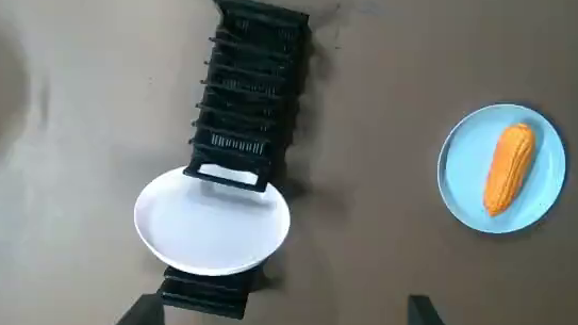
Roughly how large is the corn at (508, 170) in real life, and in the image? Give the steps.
Real size ≈ 13.2 cm
Opposite edges: (496, 215), (522, 123)
Size in the image = √((522 − 496)² + (215 − 123)²) = 96 px
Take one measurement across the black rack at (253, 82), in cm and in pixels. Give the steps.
Real size ≈ 12.7 cm
Opposite edges: (204, 87), (297, 101)
Size in the image = √((297 − 204)² + (101 − 87)²) = 94 px
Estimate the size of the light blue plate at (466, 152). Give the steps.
Real size ≈ 18.5 cm
Opposite edges: (501, 104), (501, 232)
Size in the image = 232 − 104 = 128 px
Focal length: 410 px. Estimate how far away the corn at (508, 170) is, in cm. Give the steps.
Distance = focal length × real size / size in the image = 410 × 13.2 / 96 = 56.4 cm
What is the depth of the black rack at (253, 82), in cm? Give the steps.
Distance = focal length × real size / size in the image = 410 × 12.7 / 94 = 55.4 cm
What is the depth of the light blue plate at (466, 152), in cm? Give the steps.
Distance = focal length × real size / size in the image = 410 × 18.5 / 128 = 59.3 cm
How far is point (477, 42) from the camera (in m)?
0.57
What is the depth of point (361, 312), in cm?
62.2
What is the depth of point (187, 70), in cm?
56.8
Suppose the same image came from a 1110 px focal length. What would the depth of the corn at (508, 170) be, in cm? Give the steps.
Distance = focal length × real size / size in the image = 1110 × 13.2 / 96 = 152.6 cm
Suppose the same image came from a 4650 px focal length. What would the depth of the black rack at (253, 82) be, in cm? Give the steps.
Distance = focal length × real size / size in the image = 4650 × 12.7 / 94 = 628.2 cm
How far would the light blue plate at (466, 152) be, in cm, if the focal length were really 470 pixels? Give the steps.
Distance = focal length × real size / size in the image = 470 × 18.5 / 128 = 67.9 cm
